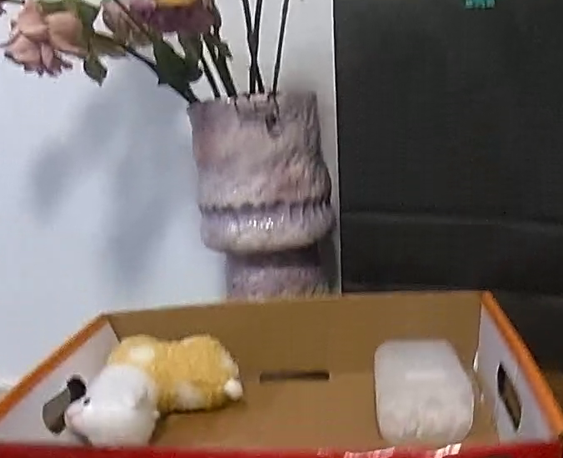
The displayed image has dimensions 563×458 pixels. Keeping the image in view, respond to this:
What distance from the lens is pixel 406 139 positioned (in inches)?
20.03

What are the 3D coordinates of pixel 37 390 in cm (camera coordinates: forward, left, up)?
(38.1, 16.3, -10.1)

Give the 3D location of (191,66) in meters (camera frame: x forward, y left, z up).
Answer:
(0.551, 0.079, 0.151)

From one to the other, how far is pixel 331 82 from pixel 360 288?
218 mm

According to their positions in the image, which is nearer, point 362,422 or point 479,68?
point 362,422

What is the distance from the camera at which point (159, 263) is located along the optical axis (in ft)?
2.484

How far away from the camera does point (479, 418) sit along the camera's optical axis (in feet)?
1.321

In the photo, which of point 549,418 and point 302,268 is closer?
point 549,418

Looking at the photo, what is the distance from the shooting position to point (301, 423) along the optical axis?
41.7 cm

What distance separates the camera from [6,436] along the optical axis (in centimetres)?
32.9

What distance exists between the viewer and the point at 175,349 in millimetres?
448

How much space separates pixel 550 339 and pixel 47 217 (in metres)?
0.647

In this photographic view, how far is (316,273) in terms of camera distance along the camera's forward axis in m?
0.601

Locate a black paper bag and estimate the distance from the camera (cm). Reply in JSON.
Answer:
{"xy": [482, 157], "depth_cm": 48.5}

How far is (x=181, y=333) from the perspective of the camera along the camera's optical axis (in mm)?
497

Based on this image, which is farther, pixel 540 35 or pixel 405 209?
pixel 405 209

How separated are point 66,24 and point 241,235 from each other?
0.245m

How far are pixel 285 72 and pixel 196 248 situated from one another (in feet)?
0.770
